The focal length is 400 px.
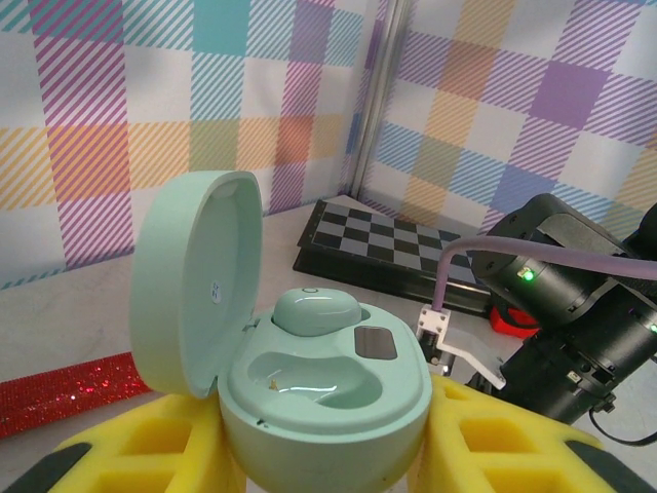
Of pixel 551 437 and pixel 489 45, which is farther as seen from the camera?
pixel 489 45

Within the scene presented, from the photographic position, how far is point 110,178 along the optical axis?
49.9 centimetres

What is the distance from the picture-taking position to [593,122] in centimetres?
63.0

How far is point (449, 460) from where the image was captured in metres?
0.057

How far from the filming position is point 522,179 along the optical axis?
0.718 m

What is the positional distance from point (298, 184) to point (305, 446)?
2.469 feet

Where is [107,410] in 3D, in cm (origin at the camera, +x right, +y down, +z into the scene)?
(-18.1, 13.6, 33.5)

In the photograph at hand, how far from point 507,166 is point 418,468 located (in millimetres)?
753

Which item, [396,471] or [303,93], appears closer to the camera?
[396,471]

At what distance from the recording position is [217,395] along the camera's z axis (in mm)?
74

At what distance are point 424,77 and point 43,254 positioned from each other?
70.1 cm

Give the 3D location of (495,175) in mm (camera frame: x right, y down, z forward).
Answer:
(321, -135, 746)

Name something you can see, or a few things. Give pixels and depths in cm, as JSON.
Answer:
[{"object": "mint charging case", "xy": [329, 390], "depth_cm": 7.3}]

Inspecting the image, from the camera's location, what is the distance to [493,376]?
0.942 ft

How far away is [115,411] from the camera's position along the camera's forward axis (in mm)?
335

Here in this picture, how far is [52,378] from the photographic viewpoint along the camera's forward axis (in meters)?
0.309

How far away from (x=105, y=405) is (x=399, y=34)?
775 mm

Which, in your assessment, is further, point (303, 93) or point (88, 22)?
point (303, 93)
